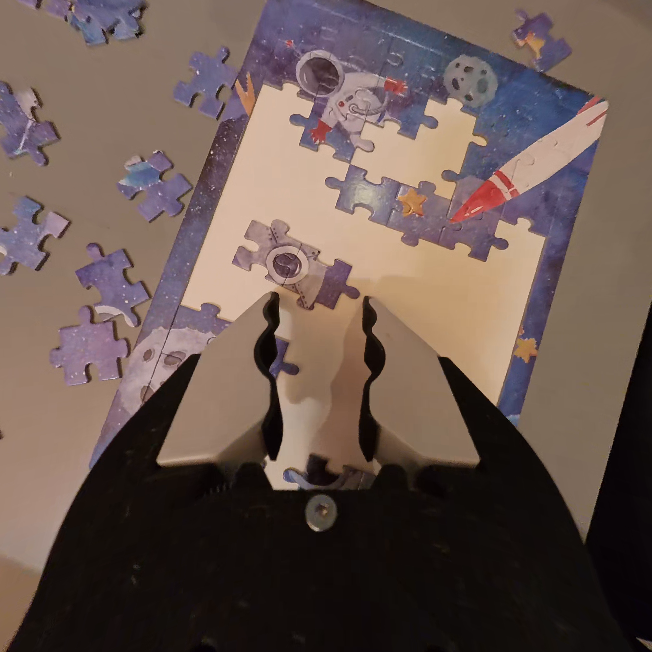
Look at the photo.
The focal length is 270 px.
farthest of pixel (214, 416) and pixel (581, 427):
Pixel (581, 427)
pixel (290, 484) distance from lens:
0.149 metres
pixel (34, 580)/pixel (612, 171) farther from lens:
Pixel (612, 171)
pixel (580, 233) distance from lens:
0.166 metres
